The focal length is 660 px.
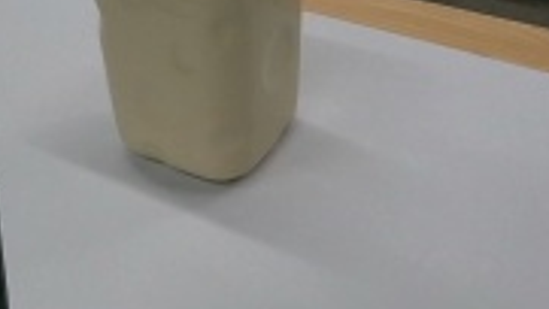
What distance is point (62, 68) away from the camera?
16.68 inches

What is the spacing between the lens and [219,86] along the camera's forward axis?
0.954 feet

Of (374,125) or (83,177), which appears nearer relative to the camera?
(83,177)

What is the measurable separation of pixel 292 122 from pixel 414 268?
119 millimetres

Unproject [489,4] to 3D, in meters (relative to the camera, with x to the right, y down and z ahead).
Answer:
(0.574, -0.401, 1.806)

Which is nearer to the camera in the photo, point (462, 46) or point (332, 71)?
point (332, 71)

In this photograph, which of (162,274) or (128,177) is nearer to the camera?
(162,274)

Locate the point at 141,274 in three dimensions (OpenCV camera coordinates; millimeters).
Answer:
(-59, 53, 289)

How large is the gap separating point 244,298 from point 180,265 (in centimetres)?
3.5

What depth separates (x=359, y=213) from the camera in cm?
32.0

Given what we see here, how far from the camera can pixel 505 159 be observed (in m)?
0.351

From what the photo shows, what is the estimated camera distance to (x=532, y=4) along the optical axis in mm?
1798

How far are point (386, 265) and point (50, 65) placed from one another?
0.260 metres

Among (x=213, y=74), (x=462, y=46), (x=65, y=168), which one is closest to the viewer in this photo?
(x=213, y=74)

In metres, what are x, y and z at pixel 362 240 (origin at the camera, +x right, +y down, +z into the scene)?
(0.040, 0.040, 0.305)

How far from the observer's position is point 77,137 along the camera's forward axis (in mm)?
366

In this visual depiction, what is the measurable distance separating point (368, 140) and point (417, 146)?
26 mm

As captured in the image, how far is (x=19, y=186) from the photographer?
334 millimetres

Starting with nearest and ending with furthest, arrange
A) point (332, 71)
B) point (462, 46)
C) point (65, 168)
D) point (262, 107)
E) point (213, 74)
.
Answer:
point (213, 74), point (262, 107), point (65, 168), point (332, 71), point (462, 46)

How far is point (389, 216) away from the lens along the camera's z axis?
1.041 ft

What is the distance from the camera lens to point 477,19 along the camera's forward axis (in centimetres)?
50.7

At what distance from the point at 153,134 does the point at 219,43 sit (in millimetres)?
72

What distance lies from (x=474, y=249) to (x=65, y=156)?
8.45 inches
